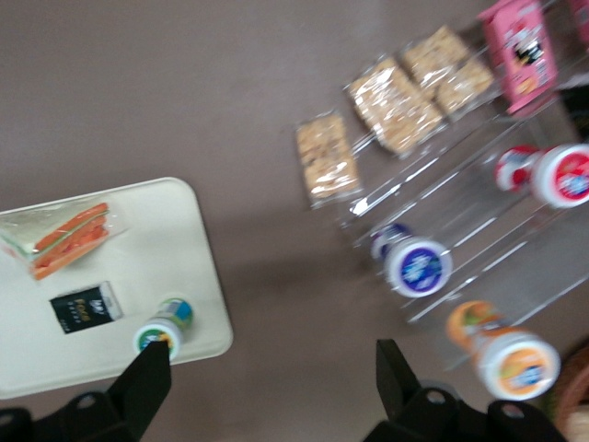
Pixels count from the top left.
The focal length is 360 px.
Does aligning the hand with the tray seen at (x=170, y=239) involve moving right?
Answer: no
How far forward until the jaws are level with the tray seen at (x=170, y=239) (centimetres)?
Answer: ~33.0 cm
